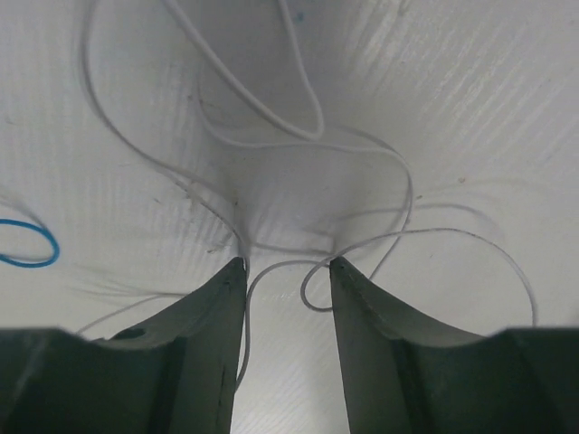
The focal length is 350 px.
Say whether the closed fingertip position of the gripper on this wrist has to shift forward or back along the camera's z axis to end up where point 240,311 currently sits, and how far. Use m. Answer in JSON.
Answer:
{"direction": "back", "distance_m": 0.028}

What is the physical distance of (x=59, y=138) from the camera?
11.2cm

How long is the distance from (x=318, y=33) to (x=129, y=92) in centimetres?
5.8

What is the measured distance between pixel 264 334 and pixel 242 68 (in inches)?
5.45

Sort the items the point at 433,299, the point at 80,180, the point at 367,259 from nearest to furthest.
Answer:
the point at 80,180
the point at 367,259
the point at 433,299

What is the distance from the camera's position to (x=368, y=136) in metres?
0.117

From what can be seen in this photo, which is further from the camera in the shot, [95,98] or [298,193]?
[298,193]

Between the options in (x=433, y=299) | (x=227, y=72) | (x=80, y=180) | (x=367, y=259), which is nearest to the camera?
(x=227, y=72)

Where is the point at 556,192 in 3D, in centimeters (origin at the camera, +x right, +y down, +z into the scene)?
(10.4, -1.2, 13.6)

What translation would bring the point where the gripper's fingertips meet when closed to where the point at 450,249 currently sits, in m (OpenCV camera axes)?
(0.072, -0.006, 0.005)

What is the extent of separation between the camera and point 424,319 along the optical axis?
83mm

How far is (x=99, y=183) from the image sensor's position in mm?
124

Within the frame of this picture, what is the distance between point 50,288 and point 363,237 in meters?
0.142

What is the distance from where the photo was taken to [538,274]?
0.169 meters

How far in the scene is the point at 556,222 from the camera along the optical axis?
147 millimetres

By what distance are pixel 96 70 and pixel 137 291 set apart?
0.099 meters

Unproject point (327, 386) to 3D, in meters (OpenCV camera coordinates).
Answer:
(0.025, 0.110, 0.235)

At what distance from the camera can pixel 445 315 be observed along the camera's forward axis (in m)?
0.187

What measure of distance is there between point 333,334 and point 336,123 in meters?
0.123

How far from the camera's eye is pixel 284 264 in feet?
0.511

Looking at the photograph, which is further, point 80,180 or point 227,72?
point 80,180

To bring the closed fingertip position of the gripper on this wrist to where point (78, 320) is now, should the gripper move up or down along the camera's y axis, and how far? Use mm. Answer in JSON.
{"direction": "down", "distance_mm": 32}

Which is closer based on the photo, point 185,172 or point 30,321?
point 185,172

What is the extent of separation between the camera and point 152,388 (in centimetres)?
5.2

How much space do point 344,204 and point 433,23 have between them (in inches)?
2.56

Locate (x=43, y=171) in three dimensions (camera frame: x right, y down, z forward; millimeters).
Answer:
(-84, -17, 120)

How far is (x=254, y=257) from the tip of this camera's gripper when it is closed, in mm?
14
